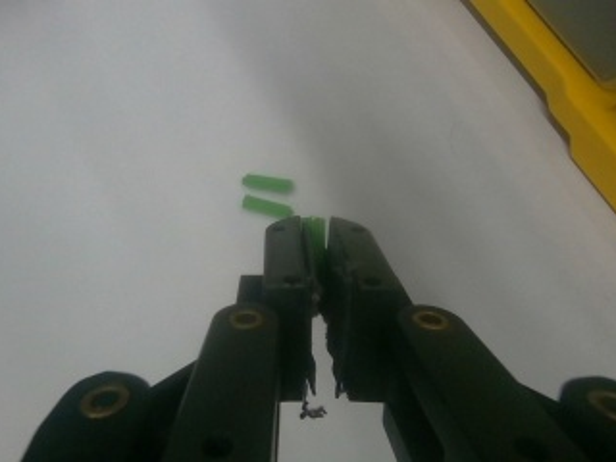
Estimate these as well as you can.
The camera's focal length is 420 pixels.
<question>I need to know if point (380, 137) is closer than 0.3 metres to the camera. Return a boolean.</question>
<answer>True</answer>
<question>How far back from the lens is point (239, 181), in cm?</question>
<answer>The z-distance from the camera to point (239, 181) is 21.6 centimetres.</answer>
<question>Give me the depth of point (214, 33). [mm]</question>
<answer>Relative to the camera, point (214, 33) sits at a depth of 235 millimetres.</answer>
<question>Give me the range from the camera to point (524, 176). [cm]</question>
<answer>The range from the camera to point (524, 176) is 22.6 centimetres.</answer>
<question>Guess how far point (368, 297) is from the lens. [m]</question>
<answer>Seen from the camera, point (368, 297) lies at a depth of 0.078 metres.</answer>
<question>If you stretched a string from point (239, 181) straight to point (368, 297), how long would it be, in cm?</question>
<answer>The distance separating point (239, 181) and point (368, 297) is roughly 15.0 centimetres.</answer>
